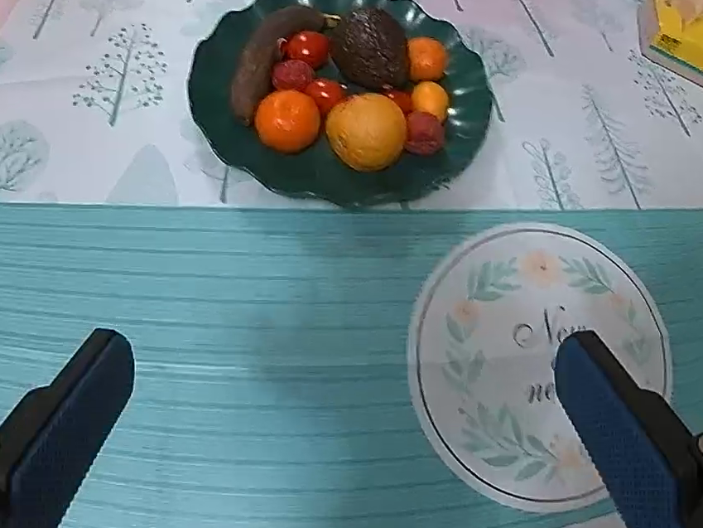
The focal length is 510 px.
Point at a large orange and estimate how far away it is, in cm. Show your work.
Pixel: (288, 121)
Opposite edges: (254, 121), (320, 121)
Size in pixels = 320 − 254 = 66 px
Real size ≈ 4.6 cm
Distance from the camera = focal length × real size ÷ size in pixels = 510 × 4.6 ÷ 66 = 35.5 cm
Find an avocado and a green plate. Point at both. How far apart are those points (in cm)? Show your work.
Avocado: pixel (371, 57), depth ≈ 37.2 cm
Green plate: pixel (310, 173), depth ≈ 35.9 cm
Offset in the image plane ≈ 9.8 cm
Depth offset = 37.2 − 35.9 = 1.3 cm
Straight-line distance = √(offset in the image plane² + depth offset²) = √(9.8² + 1.3²) = 9.9 cm
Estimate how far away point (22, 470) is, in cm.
6.1
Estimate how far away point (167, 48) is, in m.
0.431
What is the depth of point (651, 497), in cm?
6.1
